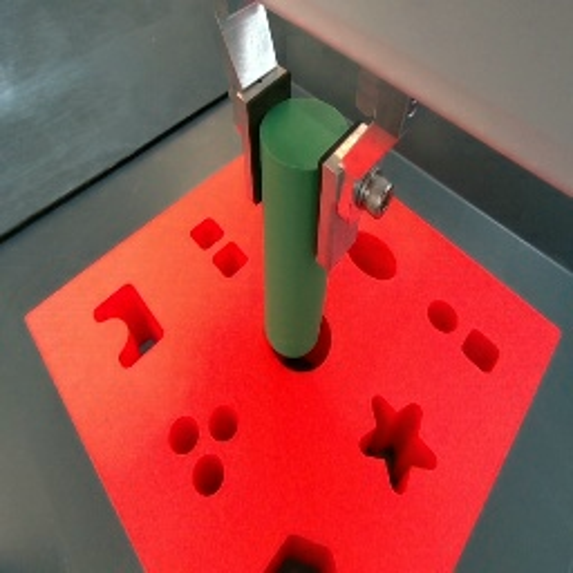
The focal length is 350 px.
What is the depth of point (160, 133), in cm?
36.1
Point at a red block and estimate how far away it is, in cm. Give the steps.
Pixel: (211, 453)
Endpoints: (63, 288), (491, 487)
Span in the image = sqrt((491 - 63)^2 + (487 - 288)^2) = 472 px
True span: about 24.8 cm
Depth = focal length * true span / span in the image = 350 * 24.8 / 472 = 18.4 cm
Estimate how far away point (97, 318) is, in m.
0.207
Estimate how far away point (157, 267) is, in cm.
22.2
